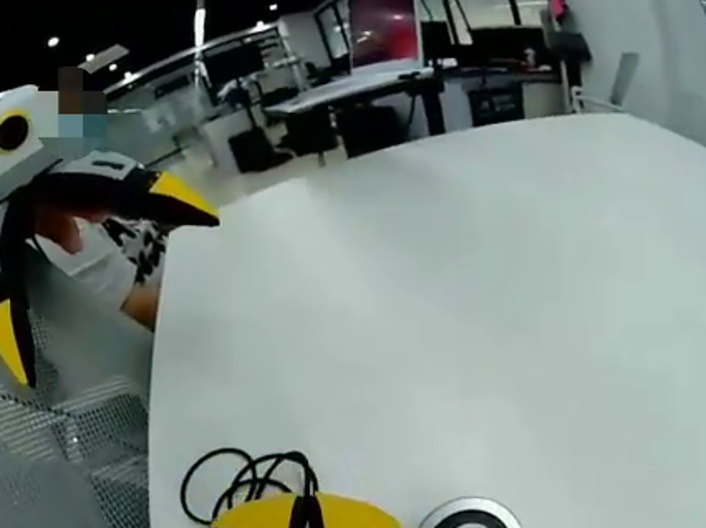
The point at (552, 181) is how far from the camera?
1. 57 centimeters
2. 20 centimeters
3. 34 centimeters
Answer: 3
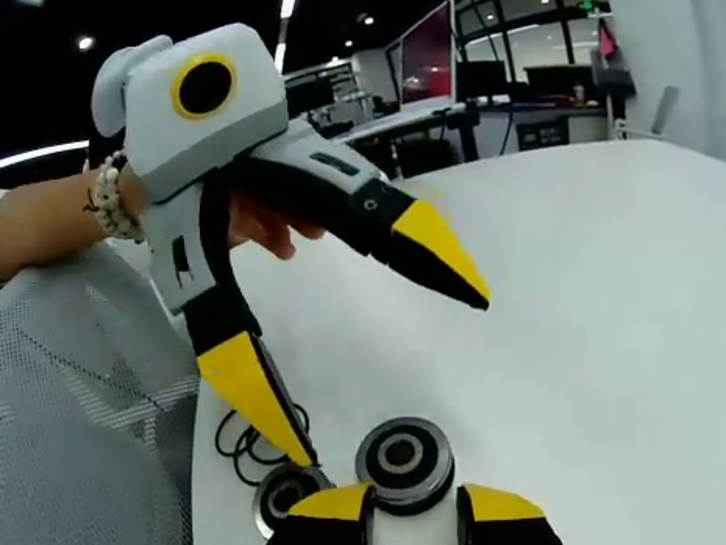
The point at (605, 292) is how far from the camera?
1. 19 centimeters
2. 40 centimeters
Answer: 1
